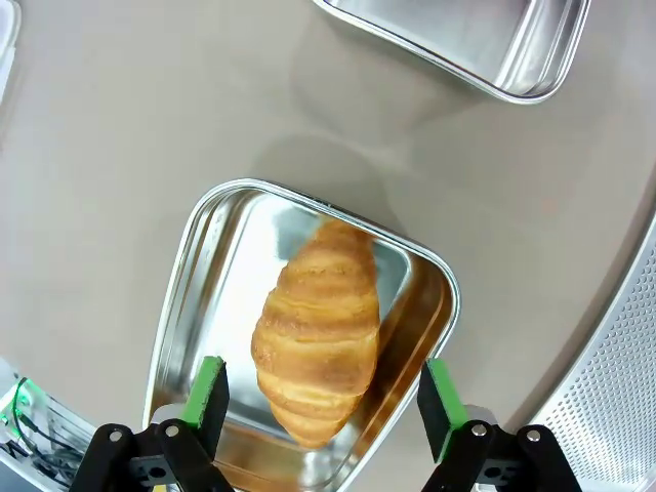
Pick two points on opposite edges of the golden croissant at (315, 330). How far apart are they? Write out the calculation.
Actual size ≈ 6.5 cm
Edges: (263, 309), (377, 356)
Size in the image = √((377 − 263)² + (356 − 309)²) = 123 px
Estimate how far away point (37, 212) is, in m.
0.210
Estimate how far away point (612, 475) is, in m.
0.270
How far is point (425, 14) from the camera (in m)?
0.167
